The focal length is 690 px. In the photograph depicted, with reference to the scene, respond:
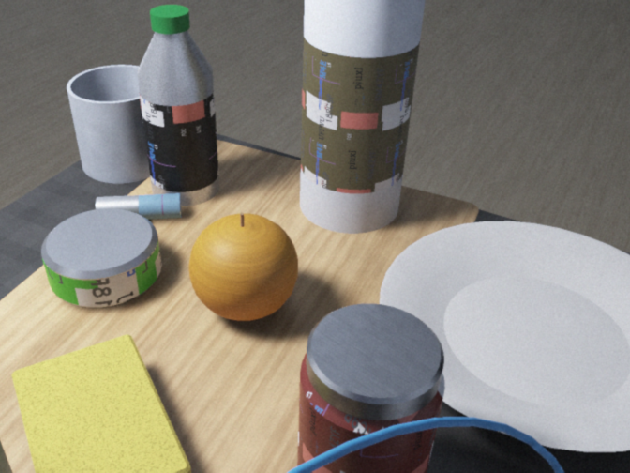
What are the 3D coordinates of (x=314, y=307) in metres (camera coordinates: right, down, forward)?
(0.000, 0.052, 0.505)

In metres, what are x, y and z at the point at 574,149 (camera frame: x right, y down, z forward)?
(0.879, -0.294, 2.356)

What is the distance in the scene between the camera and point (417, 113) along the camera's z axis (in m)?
2.543

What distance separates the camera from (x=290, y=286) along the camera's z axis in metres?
0.470

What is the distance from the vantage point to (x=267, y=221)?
47.5 cm

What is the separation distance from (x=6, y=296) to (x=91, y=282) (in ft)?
0.258

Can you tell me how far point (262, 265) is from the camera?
0.449 meters

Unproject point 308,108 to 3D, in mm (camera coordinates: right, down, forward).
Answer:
(-5, -100, 536)

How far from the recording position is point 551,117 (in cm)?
254.3

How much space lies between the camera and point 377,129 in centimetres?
52.4

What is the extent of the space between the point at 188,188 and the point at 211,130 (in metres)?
0.054

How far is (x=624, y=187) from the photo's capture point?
2172mm

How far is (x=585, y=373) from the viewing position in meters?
0.457

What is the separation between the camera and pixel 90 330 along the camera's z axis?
478 millimetres
